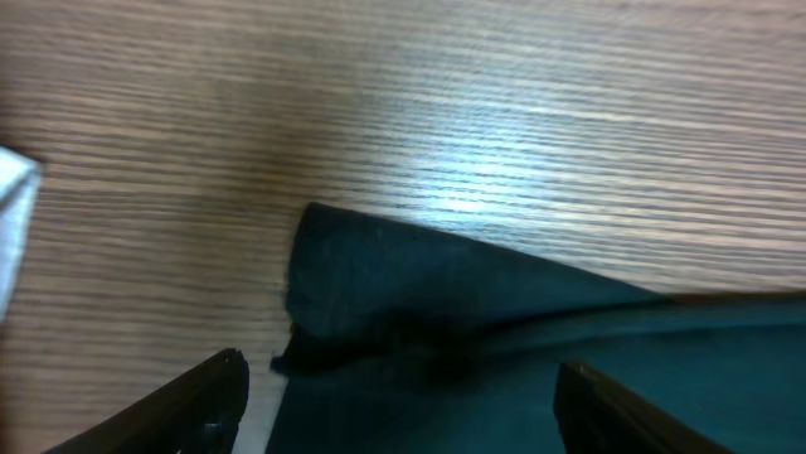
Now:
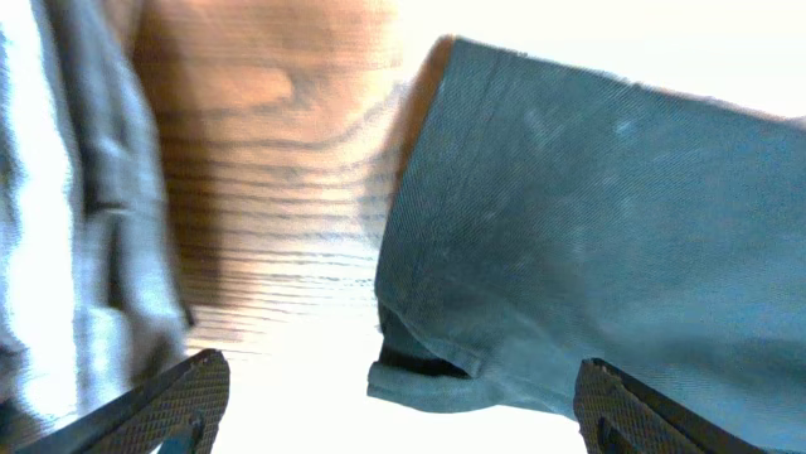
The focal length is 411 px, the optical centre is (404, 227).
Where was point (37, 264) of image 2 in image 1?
out of view
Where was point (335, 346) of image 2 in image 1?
out of view
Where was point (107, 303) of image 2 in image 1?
out of view
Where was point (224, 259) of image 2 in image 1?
out of view
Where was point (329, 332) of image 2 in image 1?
out of view
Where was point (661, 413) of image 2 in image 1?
on the gripper
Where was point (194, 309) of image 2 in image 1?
out of view
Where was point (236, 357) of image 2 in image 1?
out of view
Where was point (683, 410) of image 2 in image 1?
on the gripper
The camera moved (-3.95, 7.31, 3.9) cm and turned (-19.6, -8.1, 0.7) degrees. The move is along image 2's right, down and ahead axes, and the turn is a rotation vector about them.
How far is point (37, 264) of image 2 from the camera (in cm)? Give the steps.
Match in image 1: out of view, so can't triangulate
Depth by eye ≈ 10.7 cm
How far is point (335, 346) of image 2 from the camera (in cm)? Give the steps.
Match in image 1: out of view, so can't triangulate
Depth by eye ≈ 19.1 cm
